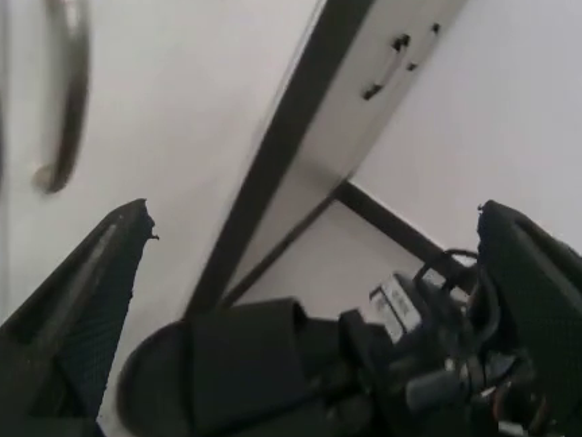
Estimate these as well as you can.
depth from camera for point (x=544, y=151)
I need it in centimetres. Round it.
The camera is 116 cm from point (x=544, y=151).
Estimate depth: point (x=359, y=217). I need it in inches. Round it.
Maybe 60 in.
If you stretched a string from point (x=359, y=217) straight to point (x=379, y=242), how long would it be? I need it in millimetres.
108 mm
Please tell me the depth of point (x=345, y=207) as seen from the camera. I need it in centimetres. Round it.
It's about 152 cm away.
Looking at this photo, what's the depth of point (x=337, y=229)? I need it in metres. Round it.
1.45 m from the camera.
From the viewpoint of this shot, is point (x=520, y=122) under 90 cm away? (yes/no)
no
